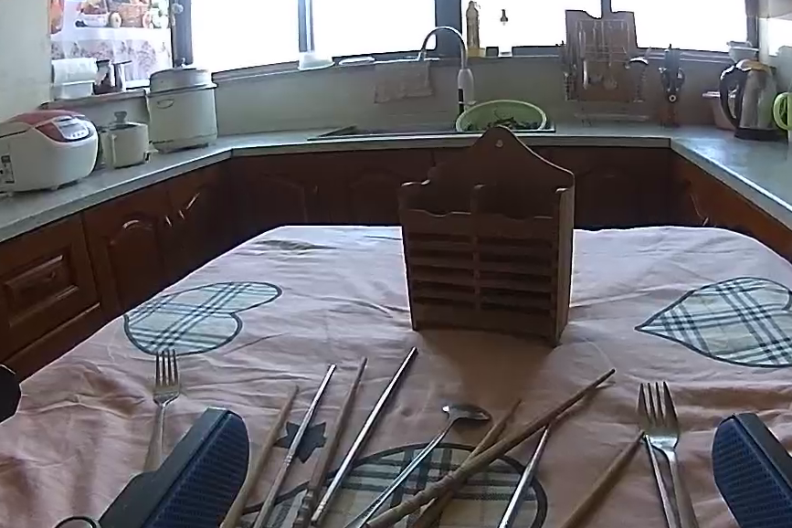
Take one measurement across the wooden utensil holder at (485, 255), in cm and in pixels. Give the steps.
Real span: about 17.7 cm
Edges: (478, 331), (491, 128)
Span in the image = sqrt((491 - 478)^2 + (331 - 128)^2) = 203 px
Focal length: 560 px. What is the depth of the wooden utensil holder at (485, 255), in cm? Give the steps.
Distance from the camera = focal length * real span / span in the image = 560 * 17.7 / 203 = 48.8 cm
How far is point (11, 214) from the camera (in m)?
0.890
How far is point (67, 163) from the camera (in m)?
1.095
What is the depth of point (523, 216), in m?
0.492
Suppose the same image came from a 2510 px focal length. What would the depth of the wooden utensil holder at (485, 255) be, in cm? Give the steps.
Distance from the camera = focal length * real span / span in the image = 2510 * 17.7 / 203 = 218.9 cm
